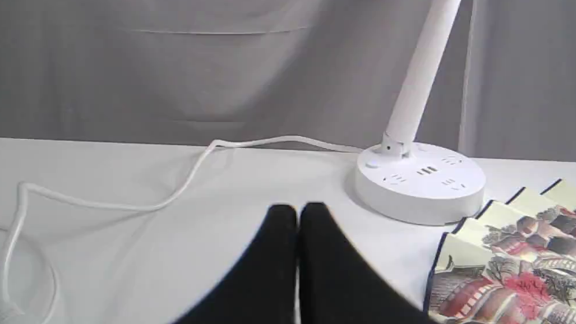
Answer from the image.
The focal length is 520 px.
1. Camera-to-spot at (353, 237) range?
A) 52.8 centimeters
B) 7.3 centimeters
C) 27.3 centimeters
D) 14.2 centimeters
A
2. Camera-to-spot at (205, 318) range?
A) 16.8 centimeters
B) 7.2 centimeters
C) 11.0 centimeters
B
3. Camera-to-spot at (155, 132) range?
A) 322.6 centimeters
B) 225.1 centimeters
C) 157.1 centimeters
C
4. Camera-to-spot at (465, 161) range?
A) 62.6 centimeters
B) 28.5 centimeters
A
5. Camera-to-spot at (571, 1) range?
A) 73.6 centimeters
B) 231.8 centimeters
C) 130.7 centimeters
C
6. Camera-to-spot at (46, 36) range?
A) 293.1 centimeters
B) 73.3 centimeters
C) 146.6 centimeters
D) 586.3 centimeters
C
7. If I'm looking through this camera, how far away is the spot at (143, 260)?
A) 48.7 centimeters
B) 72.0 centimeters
A
